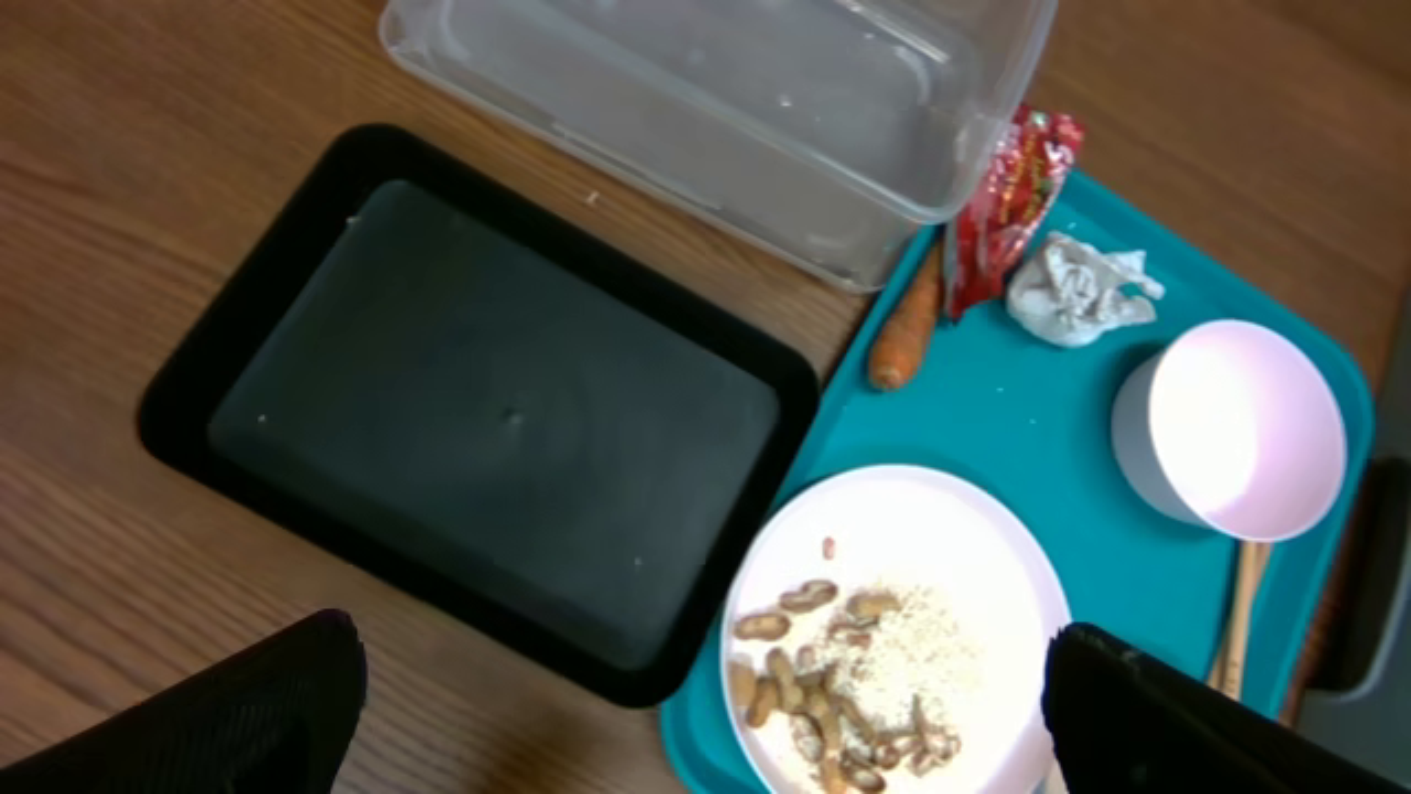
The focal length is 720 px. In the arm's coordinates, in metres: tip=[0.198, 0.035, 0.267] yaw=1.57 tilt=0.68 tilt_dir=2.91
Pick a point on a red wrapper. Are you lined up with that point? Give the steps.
Red wrapper: pixel (993, 230)
Spot straight below the gripper: (607, 572)
Offset right in the picture ~ 0.207 m
Offset up in the picture ~ 0.188 m
Picture right, in the arm's axes = (cos(yaw), sin(yaw)) = (cos(1.57), sin(1.57)) = (0.001, 1.000)
Picture up, in the arm's axes = (-sin(yaw), cos(yaw)) = (-1.000, 0.001)
Move = offset right * picture right + offset up * picture up = 0.207 * (0.001, 1.000) + 0.188 * (-1.000, 0.001) = (-0.188, 0.207) m
Target = tip + move = (0.198, 0.035) + (-0.188, 0.207) = (0.010, 0.242) m
Distance to move = sqrt((-0.188)**2 + 0.207**2) = 0.280 m
Lined up (within 0.02 m)? 0.280 >= 0.02, so no
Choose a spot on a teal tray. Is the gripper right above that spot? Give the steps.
Teal tray: pixel (997, 417)
Spot straight below the gripper: (607, 572)
Offset right in the picture ~ 0.217 m
Offset up in the picture ~ 0.086 m
Picture right, in the arm's axes = (cos(yaw), sin(yaw)) = (cos(1.57), sin(1.57)) = (0.001, 1.000)
Picture up, in the arm's axes = (-sin(yaw), cos(yaw)) = (-1.000, 0.001)
Move = offset right * picture right + offset up * picture up = 0.217 * (0.001, 1.000) + 0.086 * (-1.000, 0.001) = (-0.086, 0.217) m
Target = tip + move = (0.198, 0.035) + (-0.086, 0.217) = (0.112, 0.252) m
Distance to move = sqrt((-0.086)**2 + 0.217**2) = 0.233 m
Lined up (within 0.02 m)? 0.233 >= 0.02, so no
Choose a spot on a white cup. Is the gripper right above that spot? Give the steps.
White cup: pixel (1226, 417)
Spot straight below the gripper: (607, 572)
Offset right in the picture ~ 0.354 m
Offset up in the picture ~ 0.087 m
Picture right, in the arm's axes = (cos(yaw), sin(yaw)) = (cos(1.57), sin(1.57)) = (0.001, 1.000)
Picture up, in the arm's axes = (-sin(yaw), cos(yaw)) = (-1.000, 0.001)
Move = offset right * picture right + offset up * picture up = 0.354 * (0.001, 1.000) + 0.087 * (-1.000, 0.001) = (-0.087, 0.354) m
Target = tip + move = (0.198, 0.035) + (-0.087, 0.354) = (0.111, 0.389) m
Distance to move = sqrt((-0.087)**2 + 0.354**2) = 0.365 m
Lined up (within 0.02 m)? 0.365 >= 0.02, so no
